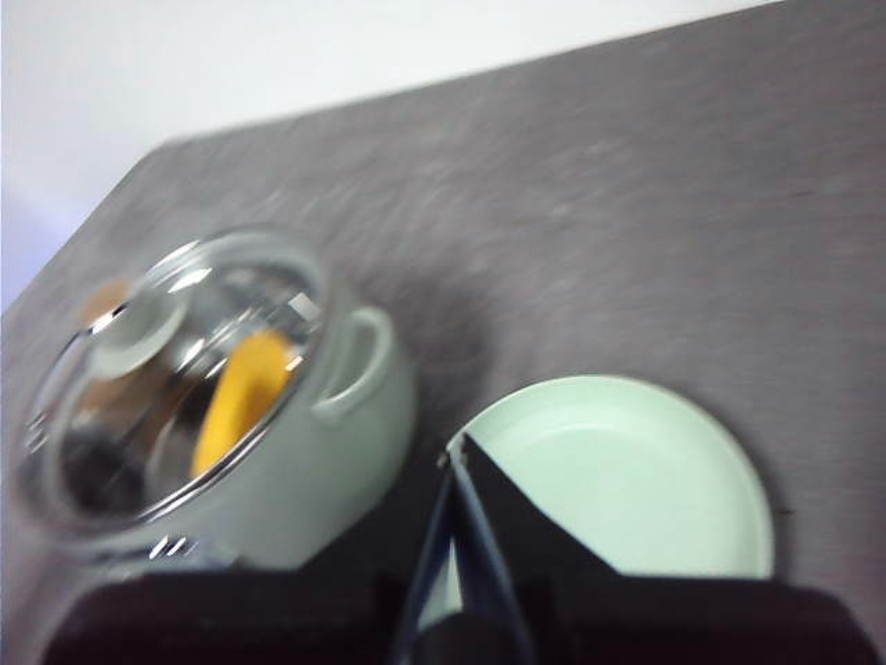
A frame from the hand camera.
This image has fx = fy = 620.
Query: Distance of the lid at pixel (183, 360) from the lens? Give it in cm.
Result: 48.0 cm.
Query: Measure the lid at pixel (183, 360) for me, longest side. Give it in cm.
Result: 23.2 cm.
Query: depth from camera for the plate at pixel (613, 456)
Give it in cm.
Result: 38.2 cm.
